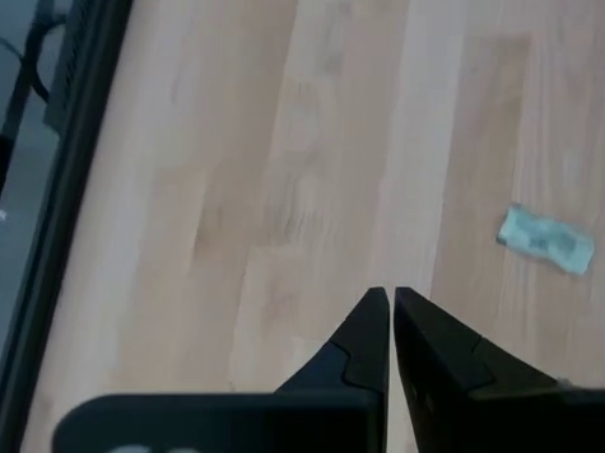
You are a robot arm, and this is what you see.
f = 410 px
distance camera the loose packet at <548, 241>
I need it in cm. Maybe 28.1 cm.
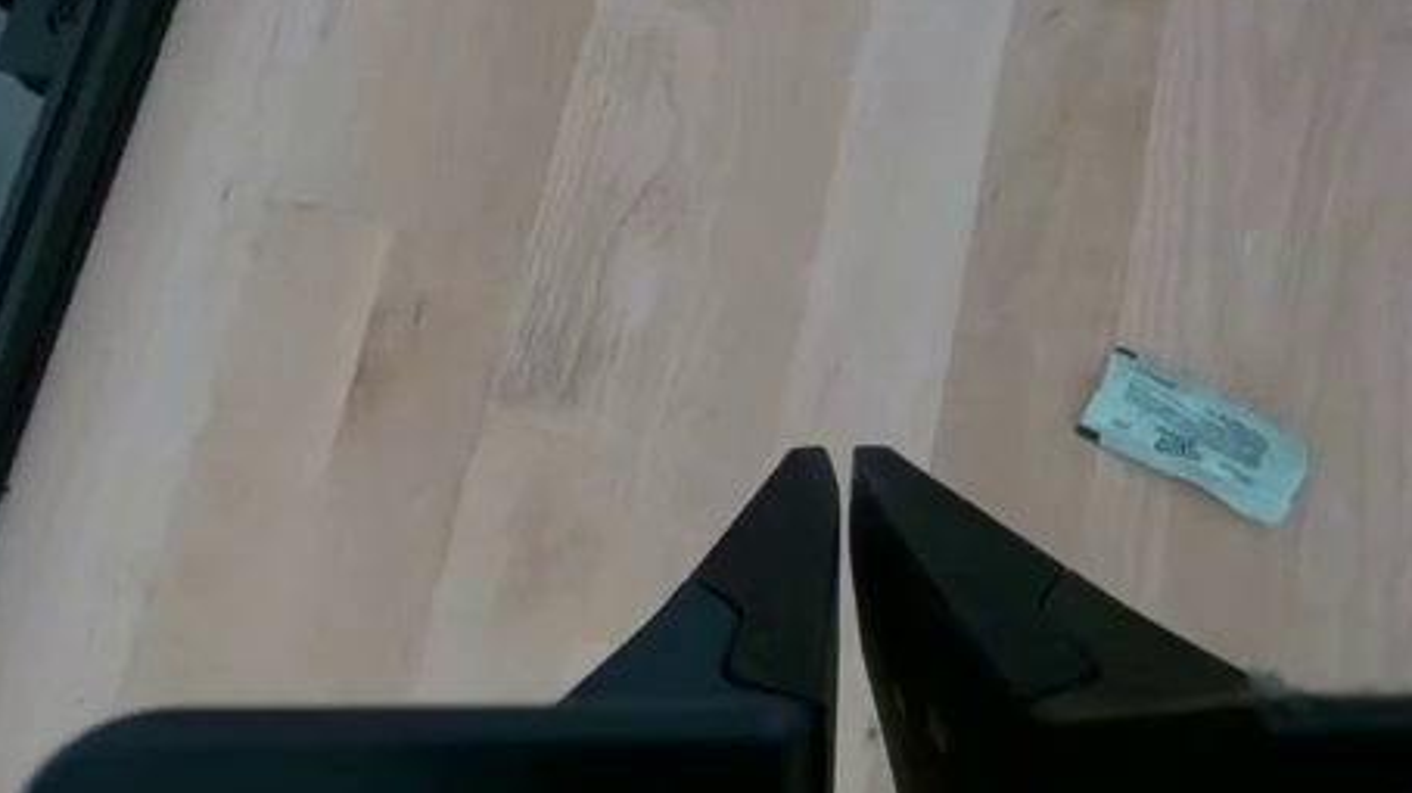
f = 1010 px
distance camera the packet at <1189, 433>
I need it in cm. Maybe 28.7 cm.
